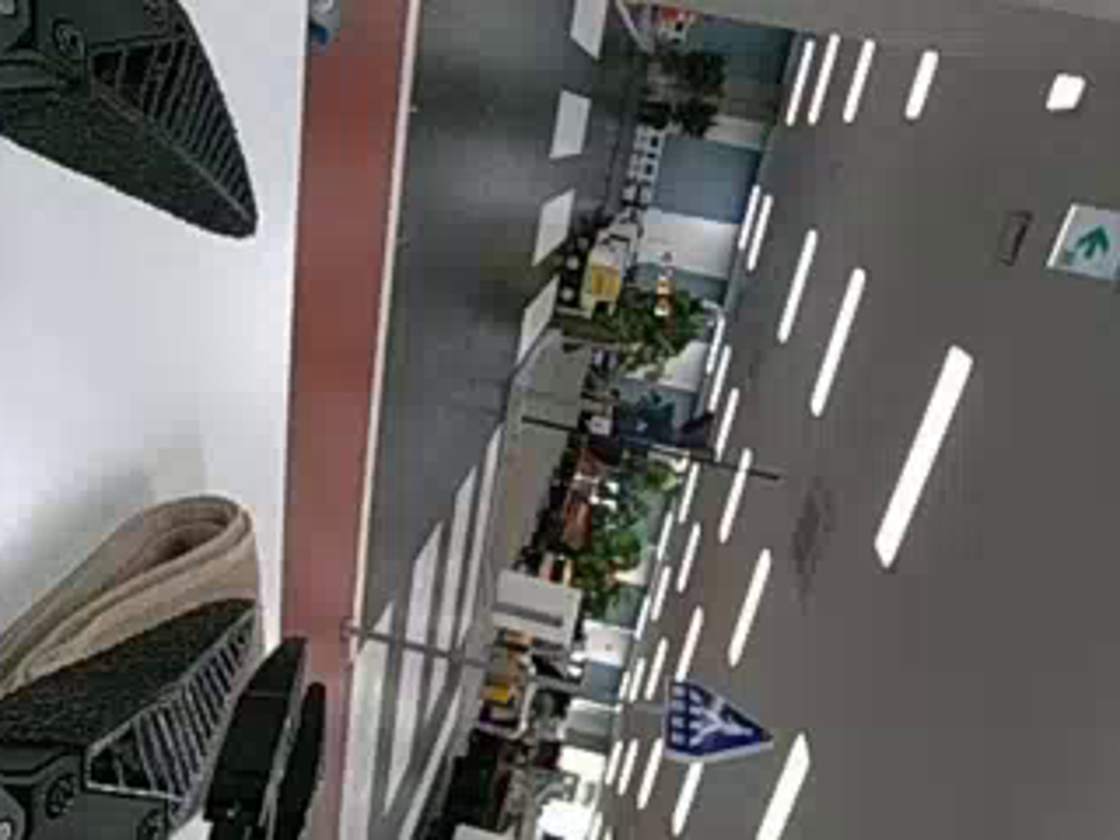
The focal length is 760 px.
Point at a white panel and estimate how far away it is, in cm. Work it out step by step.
Location: (1072, 257)
Edge pixels: (1086, 273), (1103, 209)
Size in the image = sqrt((1103 - 1086)**2 + (273 - 209)**2) = 66 px
Physical size ~ 22.3 cm
Distance from the camera = focal length * physical size / size in the image = 760 * 22.3 / 66 = 256.8 cm
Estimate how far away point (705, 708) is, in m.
3.422
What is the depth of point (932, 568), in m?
3.735
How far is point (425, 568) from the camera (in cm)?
514.4
